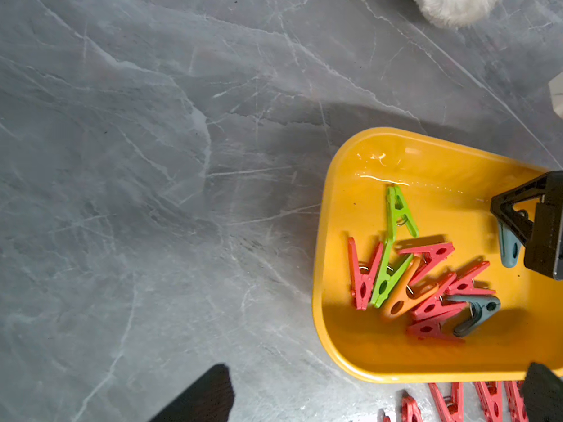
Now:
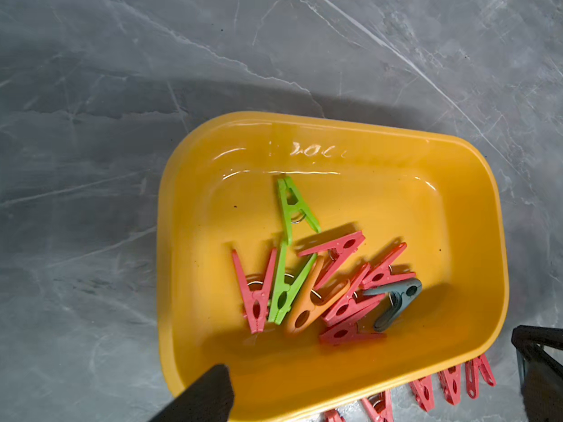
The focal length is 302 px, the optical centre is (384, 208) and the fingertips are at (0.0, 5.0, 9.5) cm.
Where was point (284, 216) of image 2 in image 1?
[391, 218]
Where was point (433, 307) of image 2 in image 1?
[508, 328]
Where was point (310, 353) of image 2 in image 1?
[398, 340]
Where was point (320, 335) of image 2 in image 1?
[409, 326]
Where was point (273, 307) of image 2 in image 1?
[376, 291]
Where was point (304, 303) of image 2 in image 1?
[399, 294]
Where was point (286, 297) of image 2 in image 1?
[386, 286]
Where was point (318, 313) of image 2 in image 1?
[410, 306]
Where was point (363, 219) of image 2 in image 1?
[453, 233]
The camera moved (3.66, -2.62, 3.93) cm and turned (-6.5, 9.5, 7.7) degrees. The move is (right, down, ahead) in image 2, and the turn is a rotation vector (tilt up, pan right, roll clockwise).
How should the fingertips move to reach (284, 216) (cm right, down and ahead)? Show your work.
In image 1: (391, 218)
Lens distortion: small
Corrected for the turn = (391, 218) rotated by (6.5, -9.5, -7.7) degrees = (340, 186)
Shift in x = 340 - 284 = 56 px
Pixels from centre = 340 - 384 = -44 px
Depth = (focal length * move right - pixels from centre * move ahead) / shift = (302 * 3.66 - (-44) * 3.93) / 56 = (1105.32 - (-172.92)) / 56 = 1278.24 / 56 = 22.8 cm
Right of the camera = (x - centre x) * depth / focal length = (284 - 384) * 22.8 / 302 = -7.5 cm
Down from the camera = (y - centre y) * depth / focal length = (216 - 208) * 22.8 / 302 = 0.6 cm
Offset = (right, down, depth) - fingertips = (-7.5, 0.6, 22.8) - (0.0, 5.0, 9.5) = (-7.5, -4.4, 13.3) cm
Is that point where the fingertips would close? no
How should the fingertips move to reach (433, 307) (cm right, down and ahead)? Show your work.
In image 1: (508, 328)
Lens distortion: small
Corrected for the turn = (508, 328) rotated by (6.5, -9.5, -7.7) degrees = (461, 272)
Shift in y = 272 - 307 = -35 px
Pixels from centre = 272 - 208 = 64 px
Depth = (focal length * move down - pixels from centre * move ahead) / shift = (302 * (-2.62) - 64 * 3.93) / (-35) = (-791.24 - 251.52) / (-35) = -1042.76 / (-35) = 29.8 cm
Right of the camera ≈ 4.8 cm
Down from the camera ≈ 9.1 cm
Offset = (right, down, depth) - fingertips = (4.8, 9.1, 29.8) - (0.0, 5.0, 9.5) = (4.8, 4.1, 20.3) cm
Is that point where the fingertips would close? no
